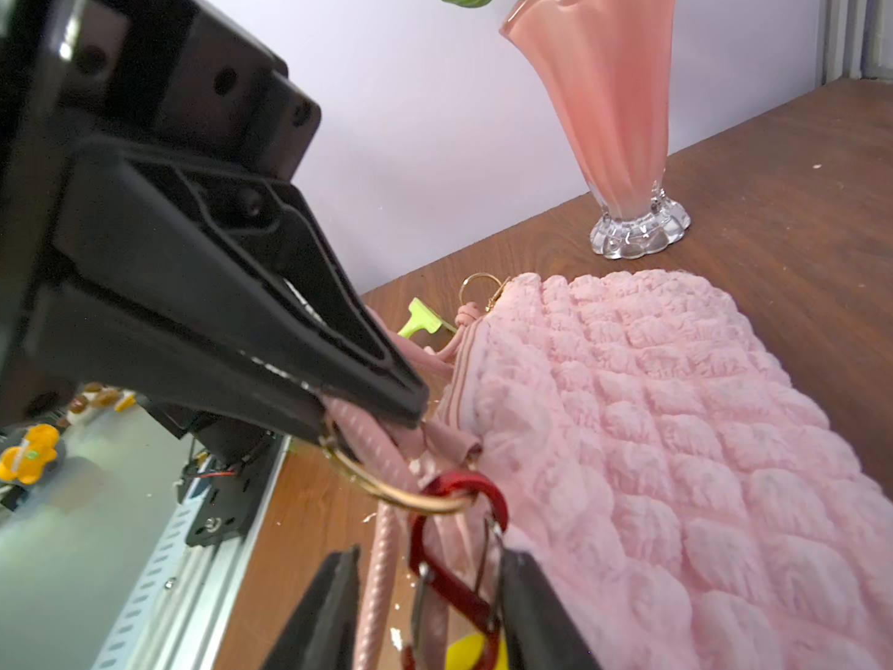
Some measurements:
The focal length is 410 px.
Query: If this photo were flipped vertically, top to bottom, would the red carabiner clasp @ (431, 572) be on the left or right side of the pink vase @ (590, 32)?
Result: left
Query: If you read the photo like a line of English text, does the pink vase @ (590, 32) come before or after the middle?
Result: after
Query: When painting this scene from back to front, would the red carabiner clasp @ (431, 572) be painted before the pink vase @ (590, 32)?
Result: no
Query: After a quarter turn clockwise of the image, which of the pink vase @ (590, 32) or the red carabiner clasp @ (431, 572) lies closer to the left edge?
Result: the red carabiner clasp
